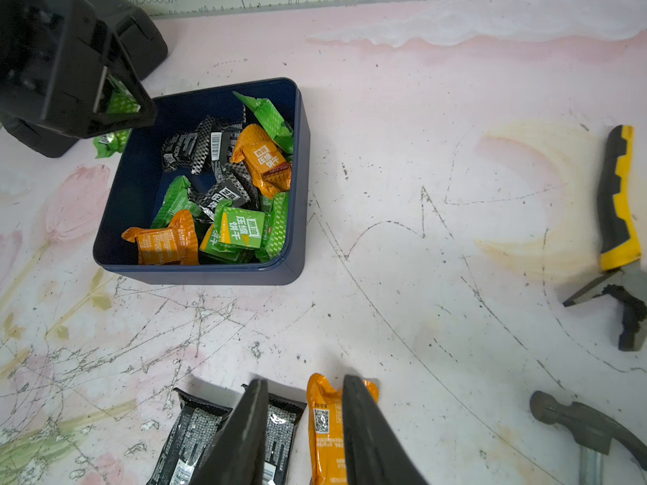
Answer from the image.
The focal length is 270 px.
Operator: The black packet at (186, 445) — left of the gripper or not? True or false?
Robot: True.
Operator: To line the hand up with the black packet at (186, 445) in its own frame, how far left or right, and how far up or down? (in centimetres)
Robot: Left by 8.9 centimetres; down by 13.9 centimetres.
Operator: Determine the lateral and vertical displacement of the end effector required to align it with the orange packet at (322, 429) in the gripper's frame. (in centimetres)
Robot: Right by 1.4 centimetres; down by 10.4 centimetres.
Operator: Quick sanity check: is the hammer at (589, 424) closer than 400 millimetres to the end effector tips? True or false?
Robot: True.
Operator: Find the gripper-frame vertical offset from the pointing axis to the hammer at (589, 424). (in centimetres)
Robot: Down by 8.6 centimetres.
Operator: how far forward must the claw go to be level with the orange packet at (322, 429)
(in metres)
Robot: 0.050 metres.
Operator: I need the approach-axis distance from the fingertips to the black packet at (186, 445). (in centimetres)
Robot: 5.8 centimetres.
